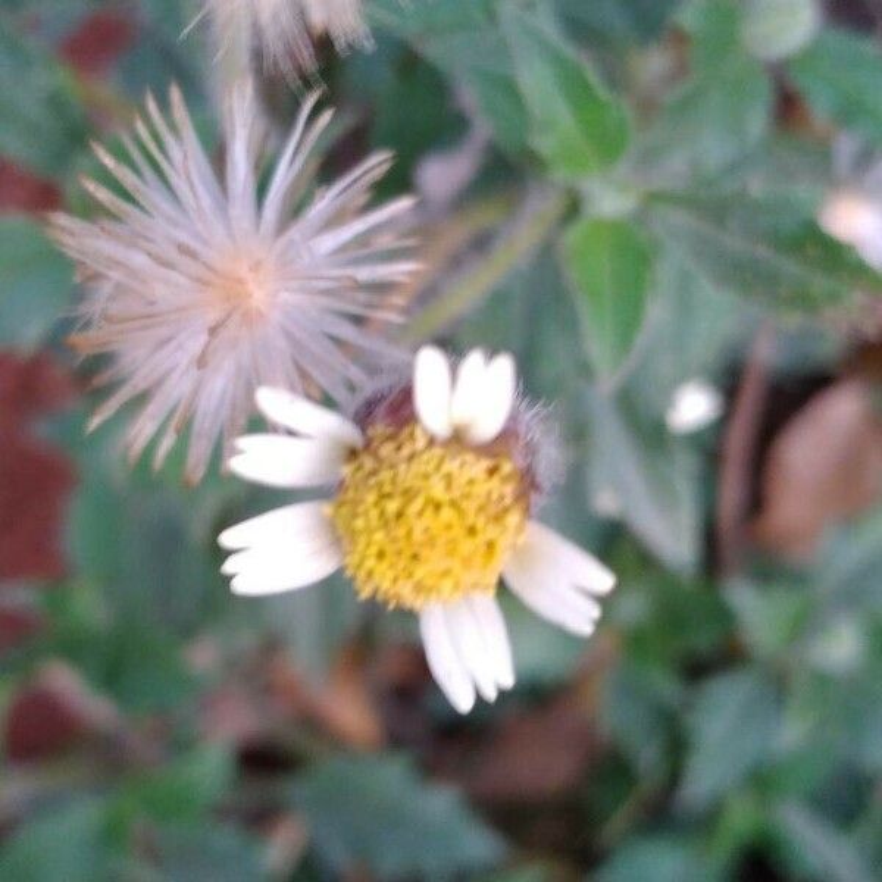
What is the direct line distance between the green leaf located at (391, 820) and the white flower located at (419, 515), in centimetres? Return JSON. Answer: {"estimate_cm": 5.6}
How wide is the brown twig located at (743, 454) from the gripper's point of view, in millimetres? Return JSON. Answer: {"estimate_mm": 2}
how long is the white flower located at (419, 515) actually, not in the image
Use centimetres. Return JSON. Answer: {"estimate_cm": 1.5}
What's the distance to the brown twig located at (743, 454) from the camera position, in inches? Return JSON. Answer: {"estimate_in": 5.6}
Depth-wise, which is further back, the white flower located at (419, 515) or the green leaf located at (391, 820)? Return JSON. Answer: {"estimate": "green leaf"}
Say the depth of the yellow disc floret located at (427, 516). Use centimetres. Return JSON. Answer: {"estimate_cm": 8.2}
